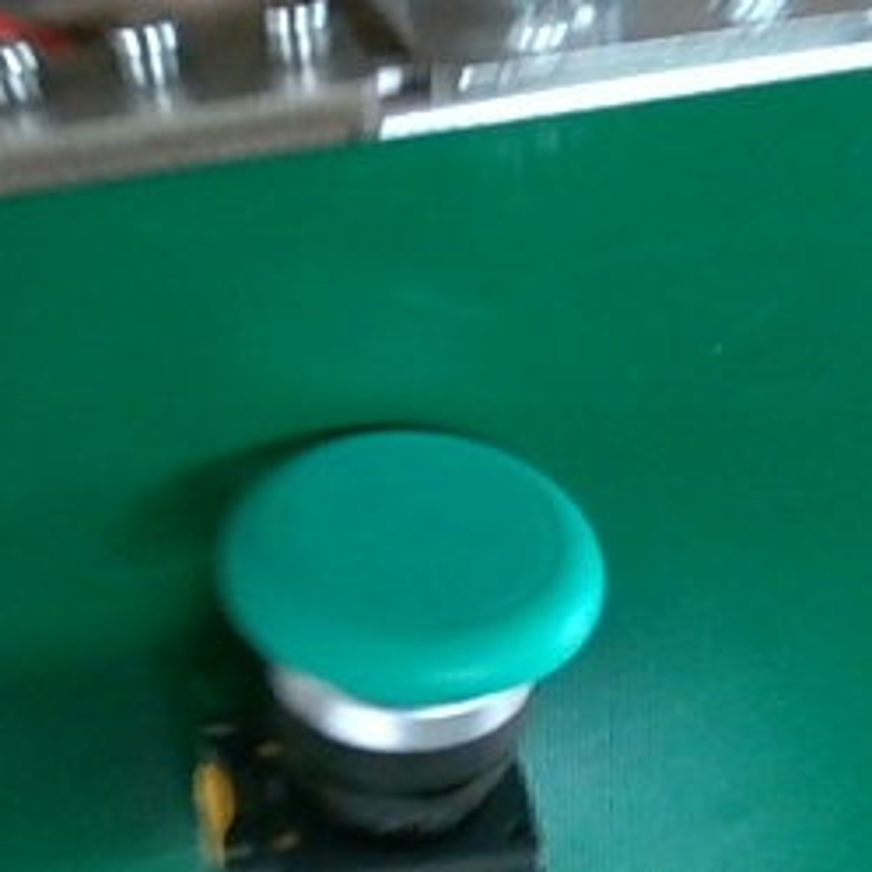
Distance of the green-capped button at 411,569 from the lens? 144 mm.
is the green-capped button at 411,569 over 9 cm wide No.
